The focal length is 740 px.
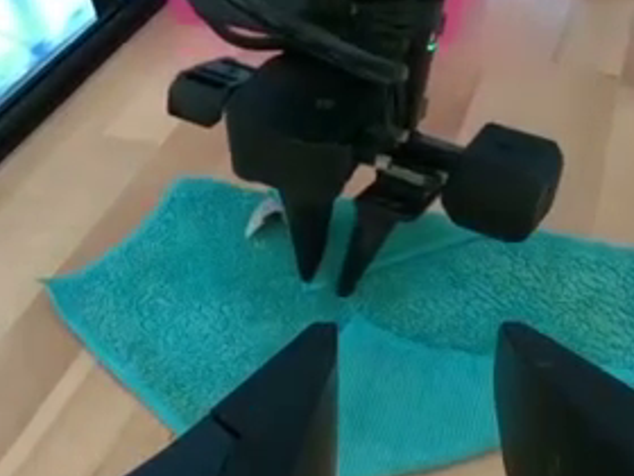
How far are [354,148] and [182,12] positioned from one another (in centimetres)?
39.0

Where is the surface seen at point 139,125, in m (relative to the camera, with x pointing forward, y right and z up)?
(0.519, -0.124, 0.079)

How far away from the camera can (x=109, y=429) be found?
0.346m

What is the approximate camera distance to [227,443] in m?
0.069

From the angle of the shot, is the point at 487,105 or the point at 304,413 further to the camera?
the point at 487,105

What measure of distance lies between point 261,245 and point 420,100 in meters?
0.145

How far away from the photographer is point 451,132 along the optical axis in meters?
0.480

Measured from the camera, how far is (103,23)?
1.950 feet

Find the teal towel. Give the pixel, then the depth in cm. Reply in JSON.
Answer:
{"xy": [610, 316], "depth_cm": 35.6}

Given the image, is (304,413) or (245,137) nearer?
(304,413)

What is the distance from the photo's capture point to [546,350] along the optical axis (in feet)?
0.309

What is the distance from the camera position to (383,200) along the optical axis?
0.336 metres

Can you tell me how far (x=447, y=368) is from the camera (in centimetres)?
34.6

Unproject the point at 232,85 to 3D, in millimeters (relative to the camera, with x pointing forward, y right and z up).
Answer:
(352, -40, 73)

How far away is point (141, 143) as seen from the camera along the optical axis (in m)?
0.503

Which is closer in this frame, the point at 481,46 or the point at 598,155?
the point at 598,155

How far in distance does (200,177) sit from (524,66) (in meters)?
0.249

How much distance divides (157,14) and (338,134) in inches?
16.31
